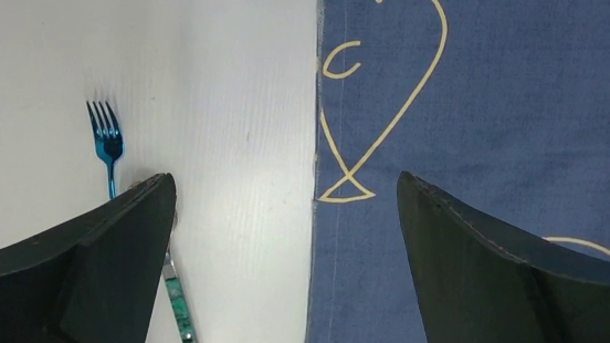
Judging by the photo, are the gripper fingertips left of the blue fish-print cloth at [473, 73] or right of it?

left

Moving forward 10 in, would the gripper's fingertips go farther than the blue fish-print cloth at [473, 73]?

yes

